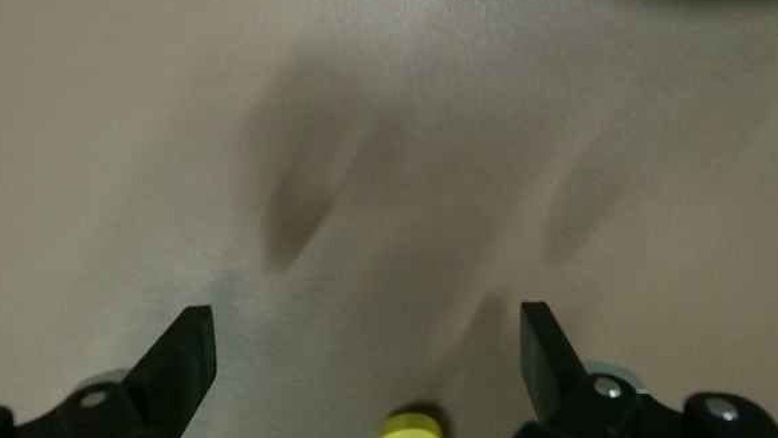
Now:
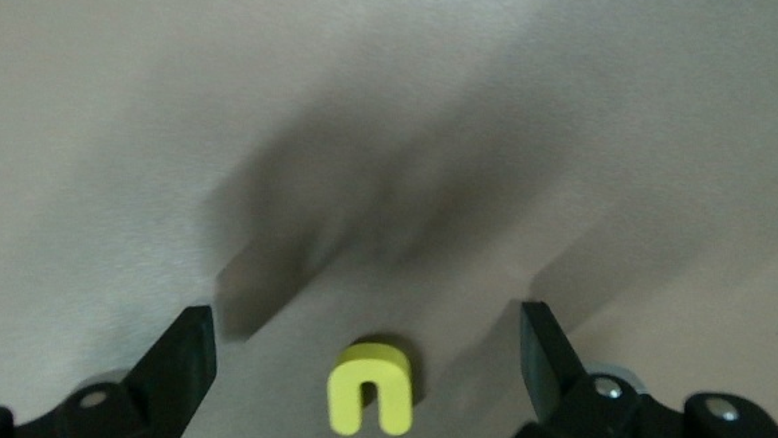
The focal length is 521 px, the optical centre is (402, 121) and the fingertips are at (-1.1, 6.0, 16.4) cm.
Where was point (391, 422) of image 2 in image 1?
out of view
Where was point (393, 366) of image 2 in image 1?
[424, 431]
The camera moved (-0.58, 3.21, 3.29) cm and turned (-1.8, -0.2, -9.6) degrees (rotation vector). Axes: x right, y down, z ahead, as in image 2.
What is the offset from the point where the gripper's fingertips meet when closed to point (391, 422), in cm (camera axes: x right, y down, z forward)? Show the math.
Match in image 1: out of view, so can't triangulate
Depth by eye ≈ 14.6 cm
Right of the camera = (x − centre x) × depth / focal length = (391 − 402) × 14.6 / 521 = -0.3 cm
Down from the camera = (y − centre y) × depth / focal length = (422 − 121) × 14.6 / 521 = 8.4 cm
From the fingertips = (right, down, depth) − fingertips = (-0.3, 8.4, 14.6) − (-1.1, 6.0, 16.4) = (0.8, 2.4, -1.8) cm
Between the fingers? no
